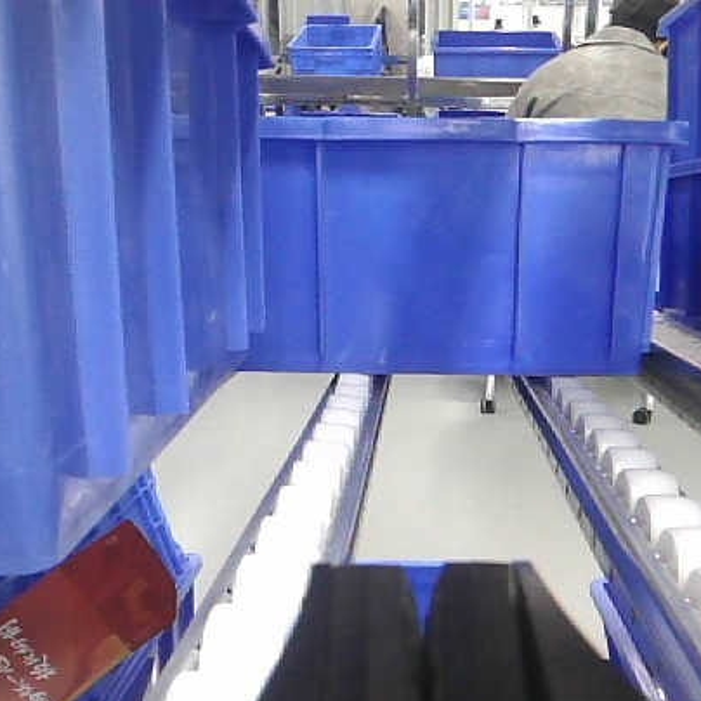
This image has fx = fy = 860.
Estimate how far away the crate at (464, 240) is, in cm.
58.9
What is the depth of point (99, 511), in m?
0.262
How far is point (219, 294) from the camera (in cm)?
41.9
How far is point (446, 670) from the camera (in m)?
0.089
